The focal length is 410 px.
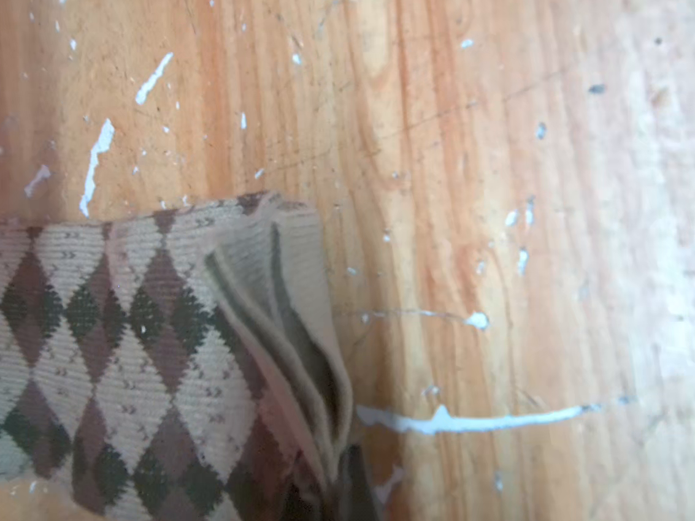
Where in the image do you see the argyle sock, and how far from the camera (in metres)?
(107,346), 0.125 metres

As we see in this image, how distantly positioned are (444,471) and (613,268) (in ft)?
0.187

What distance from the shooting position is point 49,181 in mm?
142

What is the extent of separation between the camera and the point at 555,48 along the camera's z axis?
3.57 inches

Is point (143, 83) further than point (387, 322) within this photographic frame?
Yes

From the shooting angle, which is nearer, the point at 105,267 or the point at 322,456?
the point at 322,456

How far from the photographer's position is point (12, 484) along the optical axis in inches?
6.07

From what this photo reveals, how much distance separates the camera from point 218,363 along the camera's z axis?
0.113 meters

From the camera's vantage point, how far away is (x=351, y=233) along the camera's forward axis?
10.7 cm

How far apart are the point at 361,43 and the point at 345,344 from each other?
73mm

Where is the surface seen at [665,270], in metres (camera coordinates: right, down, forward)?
(0.064, 0.001, 0.087)

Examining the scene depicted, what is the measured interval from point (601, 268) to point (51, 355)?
0.160 metres

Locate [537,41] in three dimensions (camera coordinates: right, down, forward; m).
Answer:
(0.042, -0.046, 0.092)

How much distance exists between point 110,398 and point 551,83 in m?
0.144

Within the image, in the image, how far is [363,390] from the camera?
108 mm

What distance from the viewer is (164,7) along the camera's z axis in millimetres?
123

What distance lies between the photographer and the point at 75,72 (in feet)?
0.446
